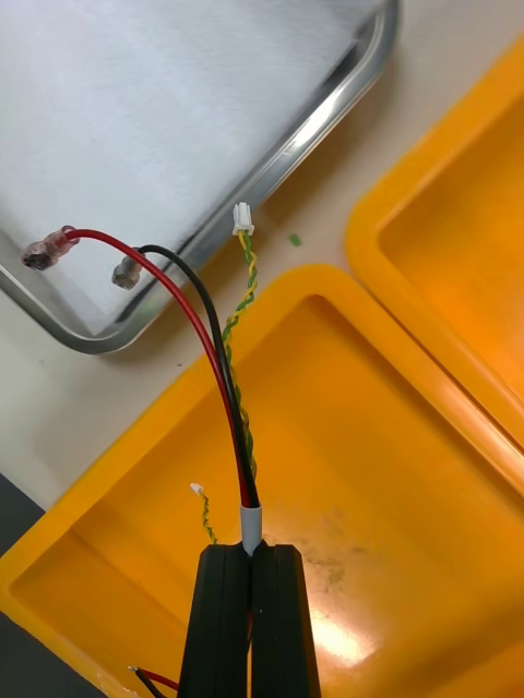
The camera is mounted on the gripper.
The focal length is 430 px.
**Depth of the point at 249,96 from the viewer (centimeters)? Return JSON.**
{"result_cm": 23.4}

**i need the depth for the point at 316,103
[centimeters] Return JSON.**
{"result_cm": 22.3}

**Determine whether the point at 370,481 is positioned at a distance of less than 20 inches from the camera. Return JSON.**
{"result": true}

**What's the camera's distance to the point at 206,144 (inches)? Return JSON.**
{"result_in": 9.6}

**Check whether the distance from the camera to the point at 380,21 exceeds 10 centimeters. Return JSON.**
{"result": true}

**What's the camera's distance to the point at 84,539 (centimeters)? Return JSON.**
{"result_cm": 33.4}

